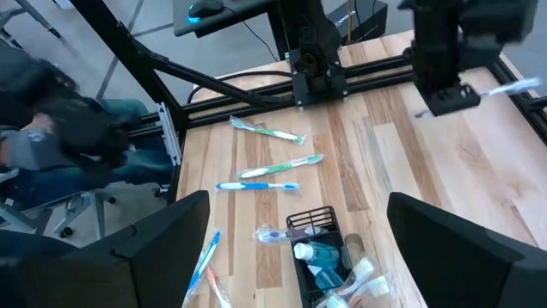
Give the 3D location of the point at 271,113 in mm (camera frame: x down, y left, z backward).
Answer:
(-99, 5, -693)

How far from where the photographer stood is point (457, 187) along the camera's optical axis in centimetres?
48.8

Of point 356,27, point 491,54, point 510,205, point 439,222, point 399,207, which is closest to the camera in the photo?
point 439,222

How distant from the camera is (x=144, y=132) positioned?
0.747 m

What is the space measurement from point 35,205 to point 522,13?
1580 millimetres

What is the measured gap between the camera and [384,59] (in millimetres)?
669

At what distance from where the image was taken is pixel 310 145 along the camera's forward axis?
0.613m

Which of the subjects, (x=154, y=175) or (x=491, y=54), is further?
(x=154, y=175)

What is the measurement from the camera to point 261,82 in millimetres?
759

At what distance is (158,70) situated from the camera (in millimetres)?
585

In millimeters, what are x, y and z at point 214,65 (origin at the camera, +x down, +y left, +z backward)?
(-705, 471, -2231)

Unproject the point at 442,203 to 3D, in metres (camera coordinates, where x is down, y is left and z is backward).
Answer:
(0.085, -0.292, -0.480)

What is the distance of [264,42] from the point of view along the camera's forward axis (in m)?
2.175

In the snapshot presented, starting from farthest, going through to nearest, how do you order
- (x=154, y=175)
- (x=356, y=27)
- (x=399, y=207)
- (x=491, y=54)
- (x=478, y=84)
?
(x=356, y=27), (x=154, y=175), (x=478, y=84), (x=491, y=54), (x=399, y=207)

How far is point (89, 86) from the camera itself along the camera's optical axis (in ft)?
8.483

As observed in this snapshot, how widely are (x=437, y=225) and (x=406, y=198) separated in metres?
0.019

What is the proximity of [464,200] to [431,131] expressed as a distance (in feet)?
0.503

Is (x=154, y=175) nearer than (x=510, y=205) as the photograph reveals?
No

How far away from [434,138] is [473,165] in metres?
0.082

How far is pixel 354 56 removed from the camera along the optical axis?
0.724 m

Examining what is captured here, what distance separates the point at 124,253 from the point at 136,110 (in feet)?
4.713

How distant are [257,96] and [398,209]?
0.600m

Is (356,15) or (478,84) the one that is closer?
(478,84)
